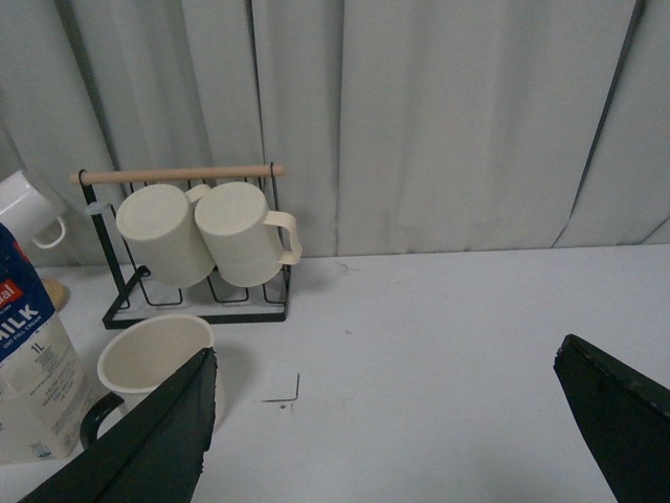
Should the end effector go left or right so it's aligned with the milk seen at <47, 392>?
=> left
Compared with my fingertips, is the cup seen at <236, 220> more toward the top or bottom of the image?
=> top
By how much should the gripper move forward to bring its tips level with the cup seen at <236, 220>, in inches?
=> 11.8
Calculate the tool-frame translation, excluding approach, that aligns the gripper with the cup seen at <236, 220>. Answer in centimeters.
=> left: 10.8, down: 10.7
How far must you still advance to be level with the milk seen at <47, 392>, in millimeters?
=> 155
